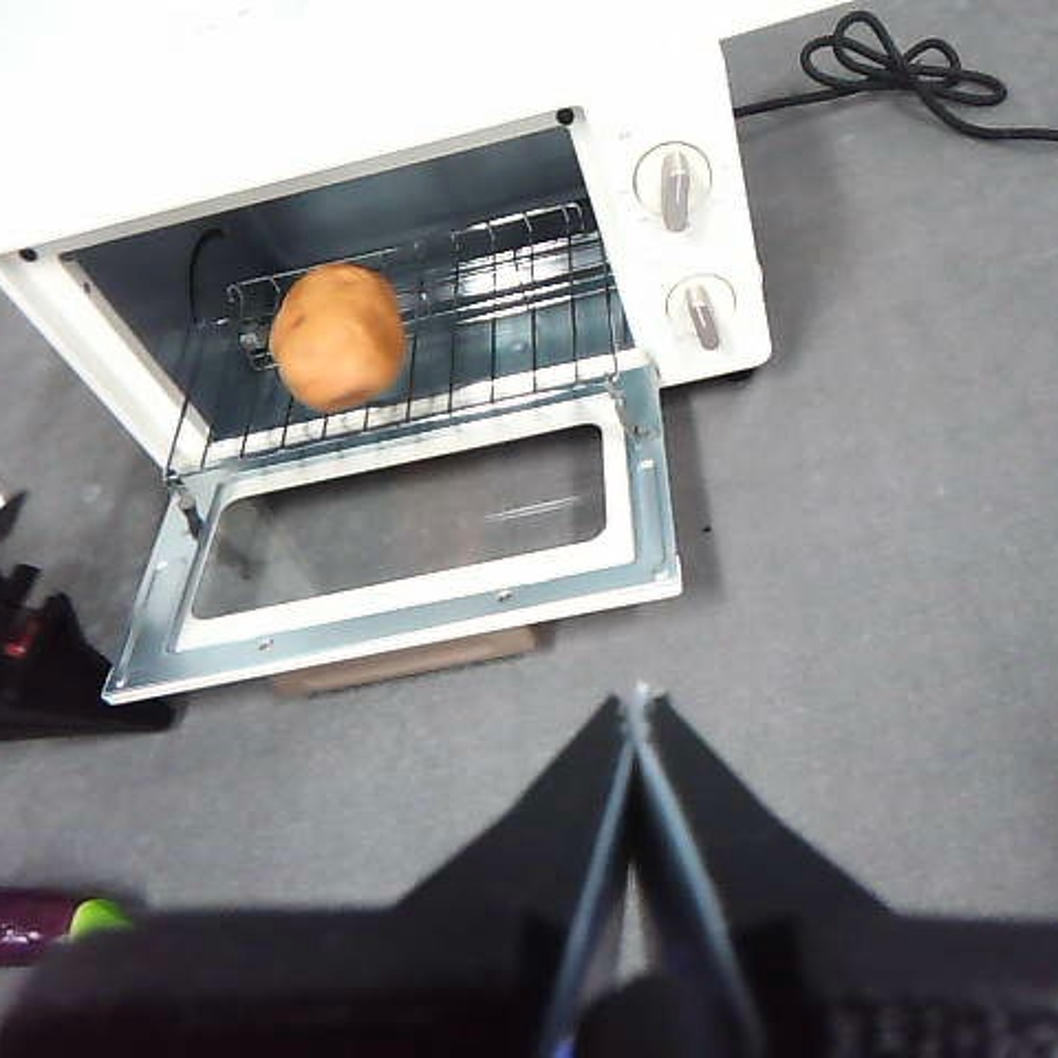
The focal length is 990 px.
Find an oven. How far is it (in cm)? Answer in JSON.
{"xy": [565, 241], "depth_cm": 64.2}
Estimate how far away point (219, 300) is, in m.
0.619
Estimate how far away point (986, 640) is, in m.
0.453
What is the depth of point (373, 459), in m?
0.559
